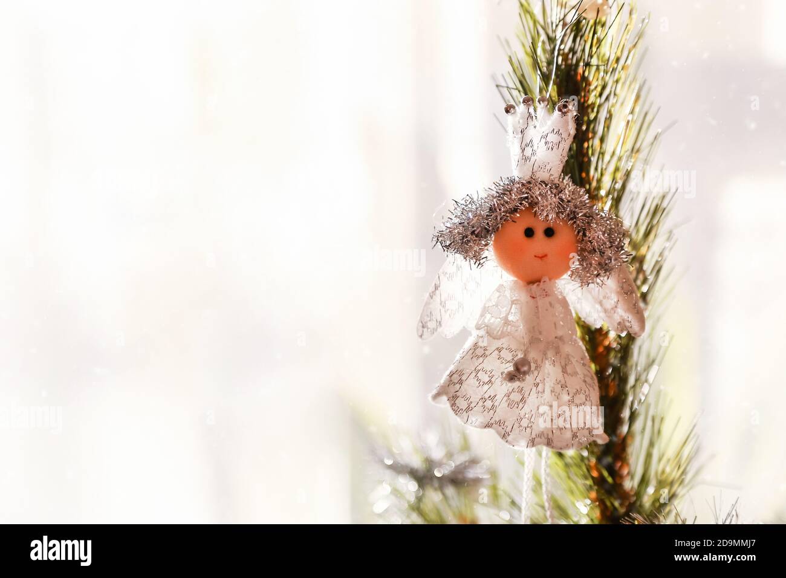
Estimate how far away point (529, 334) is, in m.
0.515
